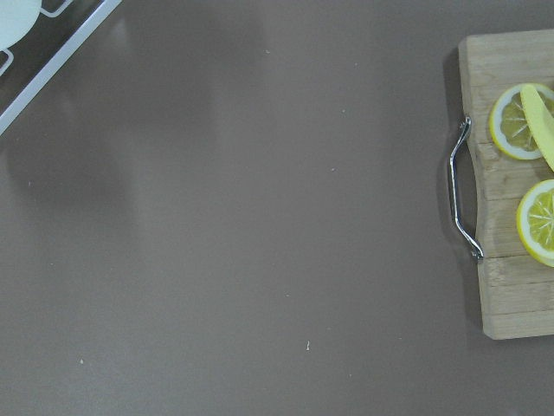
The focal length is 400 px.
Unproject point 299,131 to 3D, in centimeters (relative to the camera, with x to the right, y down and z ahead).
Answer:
(1.8, -6.5, 33.1)

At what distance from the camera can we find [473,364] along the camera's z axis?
329 millimetres

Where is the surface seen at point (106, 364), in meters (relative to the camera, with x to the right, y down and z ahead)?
(-0.142, 0.127, 0.333)

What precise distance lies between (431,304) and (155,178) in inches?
9.83

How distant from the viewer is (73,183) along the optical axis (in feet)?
1.095

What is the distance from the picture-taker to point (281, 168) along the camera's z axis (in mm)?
332

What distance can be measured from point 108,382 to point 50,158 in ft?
0.630

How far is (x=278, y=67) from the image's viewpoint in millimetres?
332

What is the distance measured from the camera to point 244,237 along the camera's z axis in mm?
332

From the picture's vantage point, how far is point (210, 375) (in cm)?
33.2

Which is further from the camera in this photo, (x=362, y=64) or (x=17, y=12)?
(x=362, y=64)

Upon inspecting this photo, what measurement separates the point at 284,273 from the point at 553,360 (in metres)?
0.232

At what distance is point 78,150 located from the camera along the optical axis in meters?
0.334

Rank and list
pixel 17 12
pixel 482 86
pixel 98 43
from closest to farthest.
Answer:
pixel 17 12
pixel 482 86
pixel 98 43

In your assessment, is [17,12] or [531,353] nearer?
[17,12]

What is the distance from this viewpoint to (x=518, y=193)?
31.2cm

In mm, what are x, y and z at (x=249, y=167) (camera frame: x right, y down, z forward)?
(-23, -35, 332)

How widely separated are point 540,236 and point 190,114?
0.286 metres

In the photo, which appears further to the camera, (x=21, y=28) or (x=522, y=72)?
(x=522, y=72)

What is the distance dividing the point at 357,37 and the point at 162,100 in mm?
169

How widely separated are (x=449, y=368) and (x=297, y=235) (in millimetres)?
166

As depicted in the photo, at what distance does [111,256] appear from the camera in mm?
333

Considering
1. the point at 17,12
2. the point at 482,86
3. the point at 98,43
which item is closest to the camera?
the point at 17,12
